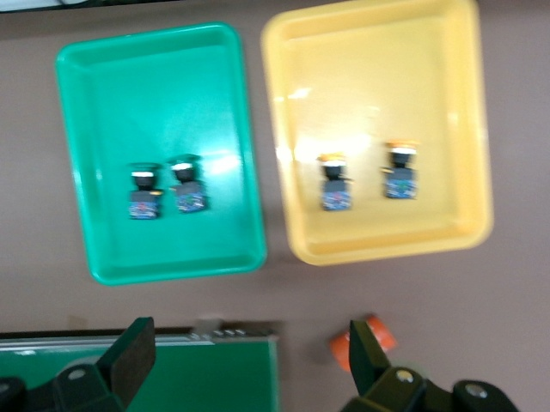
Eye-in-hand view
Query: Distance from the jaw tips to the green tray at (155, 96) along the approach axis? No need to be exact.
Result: 326 millimeters.
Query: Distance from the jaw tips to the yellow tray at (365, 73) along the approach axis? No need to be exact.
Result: 310 millimeters.
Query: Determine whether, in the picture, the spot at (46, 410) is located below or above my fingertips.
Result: Below.
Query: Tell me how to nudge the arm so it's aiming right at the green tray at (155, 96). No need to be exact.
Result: Left: 157 millimeters, up: 180 millimeters.
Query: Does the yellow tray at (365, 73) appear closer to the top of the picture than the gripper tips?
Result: Yes.
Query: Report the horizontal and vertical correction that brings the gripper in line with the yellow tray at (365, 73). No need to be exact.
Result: Right: 134 millimeters, up: 207 millimeters.
